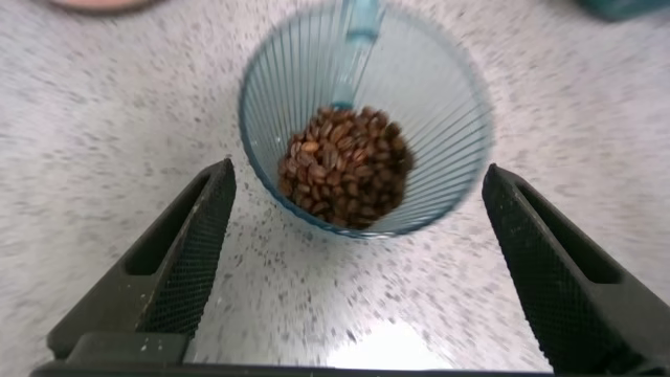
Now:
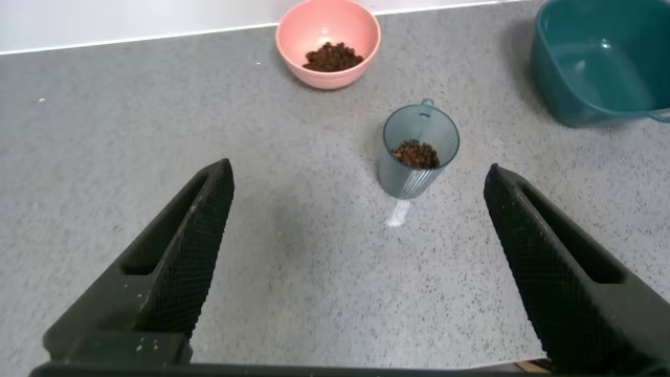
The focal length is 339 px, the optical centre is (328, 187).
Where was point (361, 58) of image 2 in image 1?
out of view
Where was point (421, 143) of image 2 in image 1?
[358, 110]
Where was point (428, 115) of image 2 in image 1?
[372, 34]
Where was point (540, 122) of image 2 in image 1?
[558, 18]
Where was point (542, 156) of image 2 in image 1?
[576, 86]
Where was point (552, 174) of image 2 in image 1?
[598, 118]
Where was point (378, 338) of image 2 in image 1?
out of view
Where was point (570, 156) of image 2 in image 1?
[618, 77]
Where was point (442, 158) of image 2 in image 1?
[421, 146]
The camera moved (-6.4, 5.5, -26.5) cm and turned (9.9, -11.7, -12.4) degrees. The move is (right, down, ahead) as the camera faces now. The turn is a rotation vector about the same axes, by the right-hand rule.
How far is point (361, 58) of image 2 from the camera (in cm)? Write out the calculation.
Match in image 1: out of view, so can't triangulate
Depth ≈ 52.4 cm
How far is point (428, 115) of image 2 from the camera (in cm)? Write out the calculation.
Match in image 1: (372, 34)
Lens distortion: small
Without the rotation = (372, 34) rotated by (-9.9, 11.7, 12.4) degrees = (466, 113)
Disparity in x = 466 - 428 = 38 px
Pixels from centre = 466 - 328 = 138 px
Depth = (focal length * move right - pixels from centre * move ahead) / disparity = (339 * (-6.4) - 138 * (-26.5)) / 38 = (-2169.6 - (-3657)) / 38 = 1487.4 / 38 = 39.1 cm
